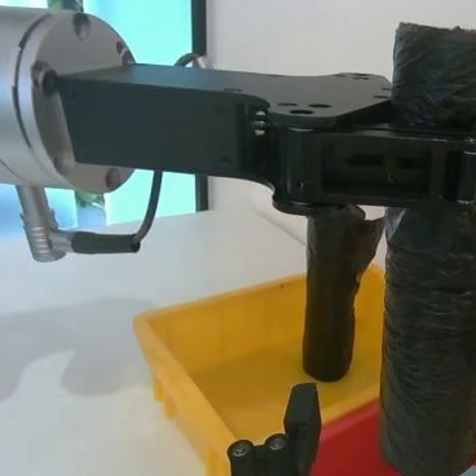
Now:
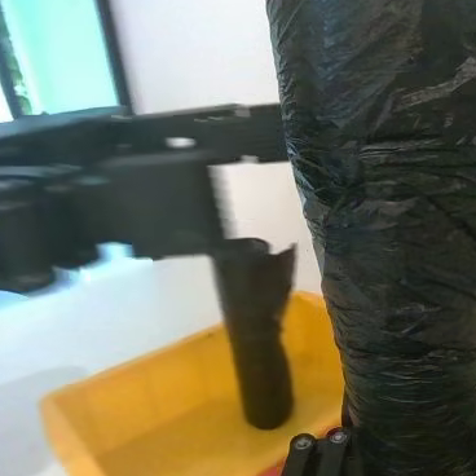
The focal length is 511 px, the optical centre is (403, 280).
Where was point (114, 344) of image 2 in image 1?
[176, 282]
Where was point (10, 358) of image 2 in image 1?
[80, 280]
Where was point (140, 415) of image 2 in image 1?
[213, 351]
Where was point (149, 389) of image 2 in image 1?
[225, 328]
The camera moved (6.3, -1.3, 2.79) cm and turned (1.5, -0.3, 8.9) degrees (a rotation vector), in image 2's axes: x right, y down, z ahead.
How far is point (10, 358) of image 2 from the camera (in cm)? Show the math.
Same point in image 1: (80, 280)
Lens distortion: too large to triangulate
Depth by eye ≈ 51.7 cm
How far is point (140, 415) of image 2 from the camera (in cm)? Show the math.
Same point in image 1: (213, 351)
Lens distortion: small
Corrected for the turn = (213, 351) rotated by (-1.5, 0.3, -8.9) degrees = (229, 393)
Shift in x = 229 - 140 = 89 px
Pixels from centre = 229 - 403 = -174 px
Depth = (focal length × move right - pixels from centre × move ahead) / shift = (511 × 6.3 - (-174) × 2.79) / 89 = (3219.3 - (-485.46)) / 89 = 3704.76 / 89 = 41.6 cm
